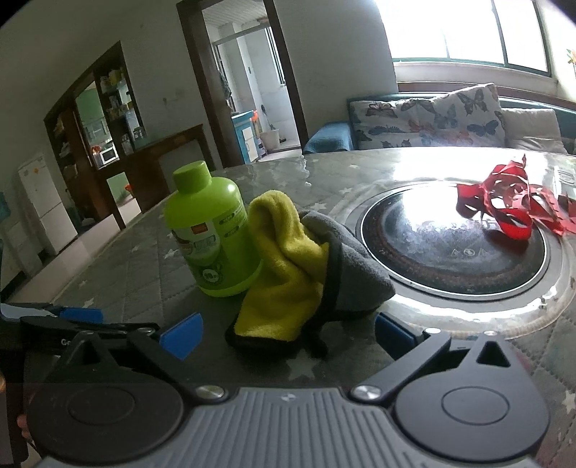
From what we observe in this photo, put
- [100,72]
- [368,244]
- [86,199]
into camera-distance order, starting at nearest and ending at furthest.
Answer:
[368,244]
[100,72]
[86,199]

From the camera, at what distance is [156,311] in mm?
244

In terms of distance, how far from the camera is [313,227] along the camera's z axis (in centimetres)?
21.3

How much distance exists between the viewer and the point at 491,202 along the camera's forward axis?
0.812ft

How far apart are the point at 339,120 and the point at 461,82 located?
1.23 meters

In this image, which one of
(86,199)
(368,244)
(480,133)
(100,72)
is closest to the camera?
(368,244)

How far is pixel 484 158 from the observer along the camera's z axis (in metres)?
0.40

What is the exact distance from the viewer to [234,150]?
2.39 m

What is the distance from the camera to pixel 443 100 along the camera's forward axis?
132.4 centimetres

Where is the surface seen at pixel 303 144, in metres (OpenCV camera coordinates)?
(0.129, -0.857, 2.031)

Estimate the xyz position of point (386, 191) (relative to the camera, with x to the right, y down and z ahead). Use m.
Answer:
(0.140, -0.084, 0.353)

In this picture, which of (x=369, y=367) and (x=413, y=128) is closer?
(x=369, y=367)

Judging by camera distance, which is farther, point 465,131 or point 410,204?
point 465,131

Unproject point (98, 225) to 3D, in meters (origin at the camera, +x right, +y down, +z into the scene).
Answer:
(-2.862, -0.397, 3.308)

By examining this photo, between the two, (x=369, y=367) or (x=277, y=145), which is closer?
(x=369, y=367)

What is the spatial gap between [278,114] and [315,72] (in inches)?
96.14

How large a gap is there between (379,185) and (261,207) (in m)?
0.24

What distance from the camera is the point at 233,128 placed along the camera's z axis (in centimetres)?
235.9

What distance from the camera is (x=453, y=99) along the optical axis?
129.6cm

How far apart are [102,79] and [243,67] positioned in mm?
2211

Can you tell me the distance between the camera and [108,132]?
3.35 meters

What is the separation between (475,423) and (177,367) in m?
0.07

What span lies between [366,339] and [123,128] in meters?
3.50
